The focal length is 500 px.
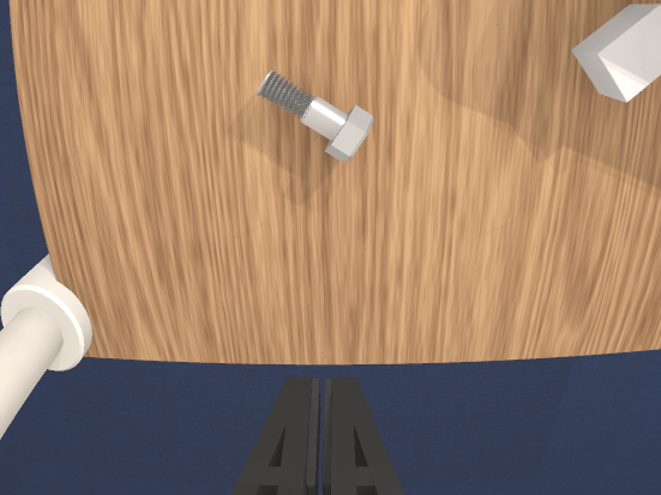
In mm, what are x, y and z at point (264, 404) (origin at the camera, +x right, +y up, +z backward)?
(-212, -494, -1514)

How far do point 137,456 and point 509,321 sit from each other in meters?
1.71

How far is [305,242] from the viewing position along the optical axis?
0.36 meters

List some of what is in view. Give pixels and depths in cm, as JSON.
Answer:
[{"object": "block", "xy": [630, 50], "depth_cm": 25.2}, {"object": "bolt", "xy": [320, 115], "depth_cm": 29.7}]

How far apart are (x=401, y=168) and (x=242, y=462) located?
1.58 meters

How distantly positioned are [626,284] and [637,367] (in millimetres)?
1365

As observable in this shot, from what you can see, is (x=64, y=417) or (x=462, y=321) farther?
(x=64, y=417)

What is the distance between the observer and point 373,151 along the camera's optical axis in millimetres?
330

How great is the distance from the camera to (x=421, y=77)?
30.8 cm

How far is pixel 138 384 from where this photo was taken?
150.7 centimetres

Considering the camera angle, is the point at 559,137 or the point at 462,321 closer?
the point at 559,137

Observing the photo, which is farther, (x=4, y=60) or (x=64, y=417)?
(x=64, y=417)

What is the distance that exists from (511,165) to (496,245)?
0.201 feet

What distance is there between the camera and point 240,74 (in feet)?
1.02

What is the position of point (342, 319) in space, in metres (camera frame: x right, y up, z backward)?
(0.009, -0.056, -0.386)

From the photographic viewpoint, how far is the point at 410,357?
0.40 metres

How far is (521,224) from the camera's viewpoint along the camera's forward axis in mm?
347

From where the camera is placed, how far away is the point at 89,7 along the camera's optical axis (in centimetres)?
29.2
